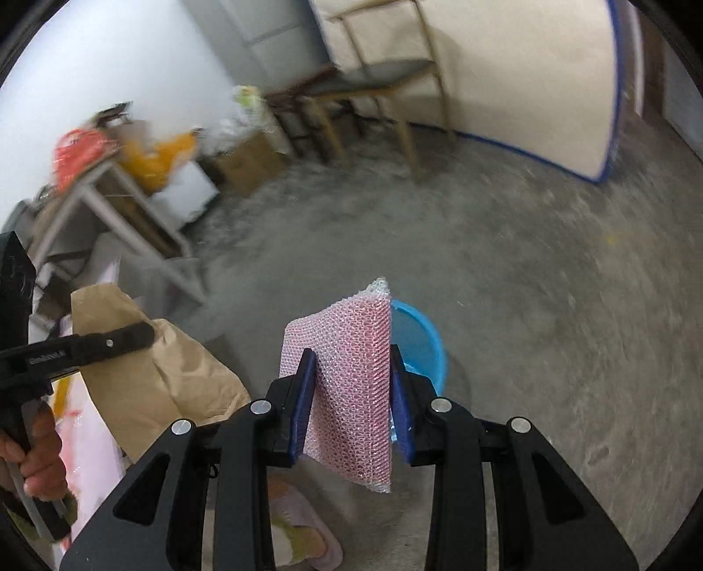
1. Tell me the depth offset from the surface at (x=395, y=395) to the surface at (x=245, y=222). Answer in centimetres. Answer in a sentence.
Relative to the camera, the surface at (x=245, y=222) is deeper than the surface at (x=395, y=395) by 110.7 cm.
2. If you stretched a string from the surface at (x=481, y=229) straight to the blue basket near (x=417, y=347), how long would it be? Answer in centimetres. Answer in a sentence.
The distance of the surface at (x=481, y=229) from the blue basket near (x=417, y=347) is about 47.0 cm.
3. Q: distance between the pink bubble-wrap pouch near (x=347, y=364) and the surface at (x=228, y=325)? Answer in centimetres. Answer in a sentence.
The real-world distance between the pink bubble-wrap pouch near (x=347, y=364) and the surface at (x=228, y=325) is approximately 87.6 cm.
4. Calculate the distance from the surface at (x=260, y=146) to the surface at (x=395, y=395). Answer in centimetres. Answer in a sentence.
As the crow flies, the surface at (x=260, y=146) to the surface at (x=395, y=395) is 142.5 cm.
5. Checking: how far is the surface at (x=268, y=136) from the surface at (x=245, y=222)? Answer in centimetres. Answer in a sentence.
The segment joining the surface at (x=268, y=136) and the surface at (x=245, y=222) has a length of 48.7 cm.
